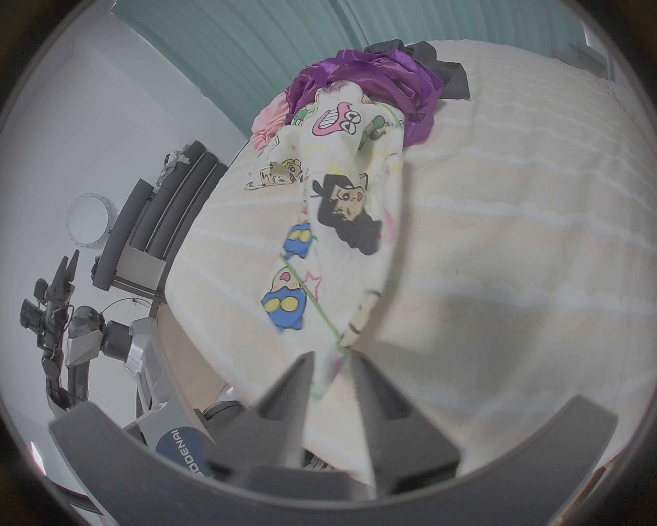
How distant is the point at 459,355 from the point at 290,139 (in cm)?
29.1

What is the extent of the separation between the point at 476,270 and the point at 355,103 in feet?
0.58

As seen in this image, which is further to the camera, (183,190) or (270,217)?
(183,190)

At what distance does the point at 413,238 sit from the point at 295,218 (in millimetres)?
138

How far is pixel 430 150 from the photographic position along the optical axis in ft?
0.51

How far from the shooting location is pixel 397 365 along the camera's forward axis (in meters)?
0.10

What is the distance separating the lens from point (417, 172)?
0.15 meters

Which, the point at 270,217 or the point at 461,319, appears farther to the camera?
the point at 270,217

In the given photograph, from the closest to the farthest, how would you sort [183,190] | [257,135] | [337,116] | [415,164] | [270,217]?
[337,116], [415,164], [270,217], [257,135], [183,190]

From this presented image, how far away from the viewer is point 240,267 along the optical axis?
22.6 centimetres

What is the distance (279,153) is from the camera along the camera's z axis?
0.21 metres

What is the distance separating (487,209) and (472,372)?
0.404ft

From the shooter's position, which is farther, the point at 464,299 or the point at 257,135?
the point at 257,135

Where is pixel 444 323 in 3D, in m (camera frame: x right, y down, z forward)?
(0.078, 0.040, 0.101)

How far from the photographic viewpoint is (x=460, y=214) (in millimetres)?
121

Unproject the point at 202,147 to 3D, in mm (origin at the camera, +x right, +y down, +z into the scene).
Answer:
(-1289, -1180, 1364)

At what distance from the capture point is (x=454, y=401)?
0.255 feet

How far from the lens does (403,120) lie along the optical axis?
6.16 inches

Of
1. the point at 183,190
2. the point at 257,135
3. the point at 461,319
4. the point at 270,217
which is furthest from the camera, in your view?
the point at 183,190

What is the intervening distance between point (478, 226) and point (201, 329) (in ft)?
1.15

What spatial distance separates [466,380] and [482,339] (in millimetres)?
28

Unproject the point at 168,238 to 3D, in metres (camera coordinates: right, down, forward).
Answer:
(-1.452, -0.218, 1.258)

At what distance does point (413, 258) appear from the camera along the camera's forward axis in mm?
128
